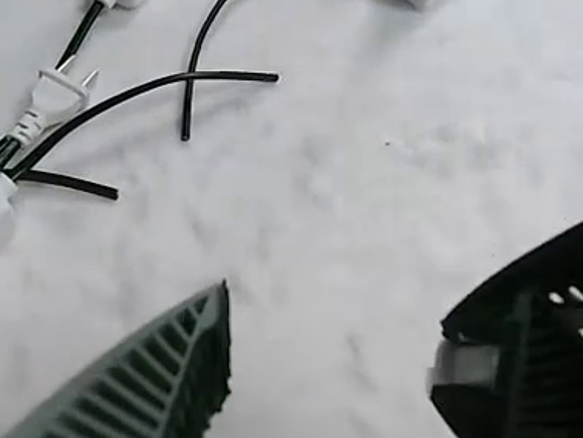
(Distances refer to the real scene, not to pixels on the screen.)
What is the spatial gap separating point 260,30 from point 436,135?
8.4 centimetres

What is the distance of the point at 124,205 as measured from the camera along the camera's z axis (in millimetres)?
261

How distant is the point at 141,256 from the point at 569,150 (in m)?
0.169

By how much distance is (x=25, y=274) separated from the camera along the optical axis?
251 mm

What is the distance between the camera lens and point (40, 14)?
11.21 inches

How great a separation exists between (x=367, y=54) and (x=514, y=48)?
0.061 meters

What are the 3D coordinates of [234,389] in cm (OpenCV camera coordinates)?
(-2.0, 5.7, 24.4)

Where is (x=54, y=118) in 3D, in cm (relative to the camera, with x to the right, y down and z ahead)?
(-9.3, -3.9, 27.0)

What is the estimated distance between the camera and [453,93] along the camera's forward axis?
0.934 feet

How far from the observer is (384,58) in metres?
0.288

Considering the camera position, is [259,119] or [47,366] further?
[259,119]

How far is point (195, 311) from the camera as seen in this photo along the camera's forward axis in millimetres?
115

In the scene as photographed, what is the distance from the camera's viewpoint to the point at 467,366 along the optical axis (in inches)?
5.13

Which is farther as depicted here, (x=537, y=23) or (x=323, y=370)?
(x=537, y=23)

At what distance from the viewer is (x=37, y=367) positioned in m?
0.242

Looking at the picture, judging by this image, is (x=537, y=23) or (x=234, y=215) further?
(x=537, y=23)

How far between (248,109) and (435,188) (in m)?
0.079

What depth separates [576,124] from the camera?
0.930 feet

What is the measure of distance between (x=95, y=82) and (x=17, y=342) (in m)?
0.104

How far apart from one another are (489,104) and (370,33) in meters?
0.056

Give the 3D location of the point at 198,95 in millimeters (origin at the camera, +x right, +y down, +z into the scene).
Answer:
(-37, -50, 278)
